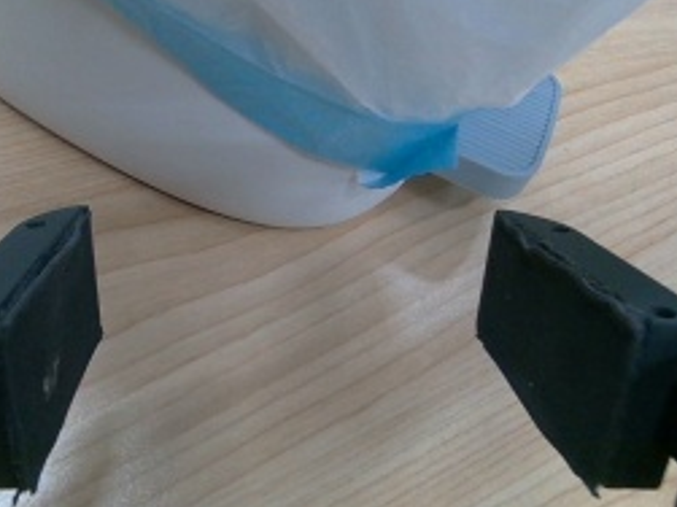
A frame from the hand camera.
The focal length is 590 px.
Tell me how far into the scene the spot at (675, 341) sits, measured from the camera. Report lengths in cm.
7.8
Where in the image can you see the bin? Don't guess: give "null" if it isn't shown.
(128, 109)
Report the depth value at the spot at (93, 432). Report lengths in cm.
12.4
